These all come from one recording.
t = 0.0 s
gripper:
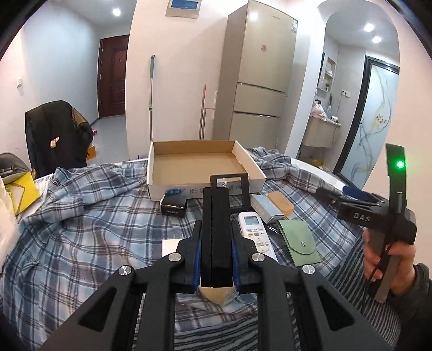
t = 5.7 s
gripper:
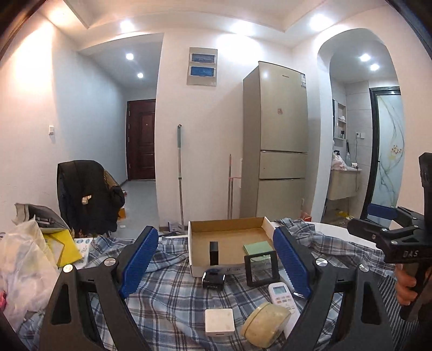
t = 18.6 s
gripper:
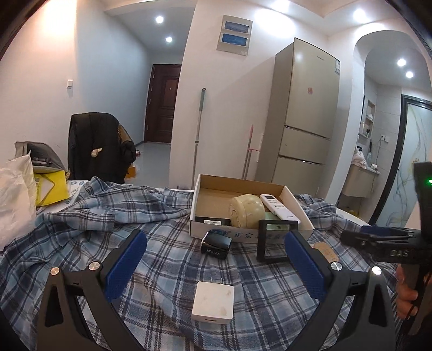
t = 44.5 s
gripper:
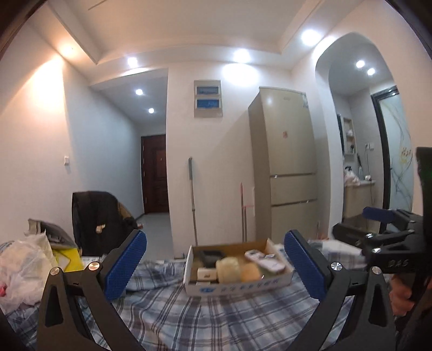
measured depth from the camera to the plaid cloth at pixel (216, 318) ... 22 cm
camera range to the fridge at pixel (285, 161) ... 133 cm
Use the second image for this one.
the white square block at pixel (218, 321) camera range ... 19 cm
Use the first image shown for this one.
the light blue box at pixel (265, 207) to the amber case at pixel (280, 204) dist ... 5 cm
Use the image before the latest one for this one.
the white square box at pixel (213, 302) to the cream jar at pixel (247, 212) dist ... 15 cm
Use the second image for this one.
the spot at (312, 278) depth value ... 6 cm
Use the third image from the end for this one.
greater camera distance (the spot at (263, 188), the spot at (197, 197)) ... the spot at (197, 197)
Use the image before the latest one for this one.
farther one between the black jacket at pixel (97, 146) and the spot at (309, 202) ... the black jacket at pixel (97, 146)
